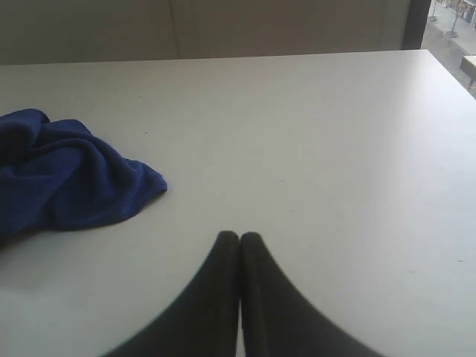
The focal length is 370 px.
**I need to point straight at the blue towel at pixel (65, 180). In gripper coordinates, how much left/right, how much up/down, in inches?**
6.2 left, 2.4 down

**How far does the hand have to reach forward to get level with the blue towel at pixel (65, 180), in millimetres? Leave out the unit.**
217

